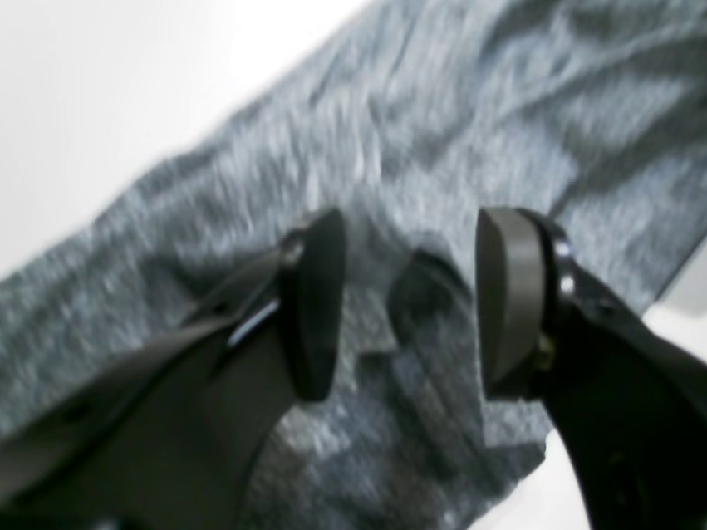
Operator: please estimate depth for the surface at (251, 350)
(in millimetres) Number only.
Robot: 87
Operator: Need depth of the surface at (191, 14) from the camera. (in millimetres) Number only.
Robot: 182
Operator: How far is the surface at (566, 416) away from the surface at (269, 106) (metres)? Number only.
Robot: 0.143
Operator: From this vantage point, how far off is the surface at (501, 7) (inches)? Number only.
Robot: 6.3
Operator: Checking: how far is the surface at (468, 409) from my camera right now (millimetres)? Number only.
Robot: 148
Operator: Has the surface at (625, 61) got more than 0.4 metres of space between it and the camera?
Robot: no
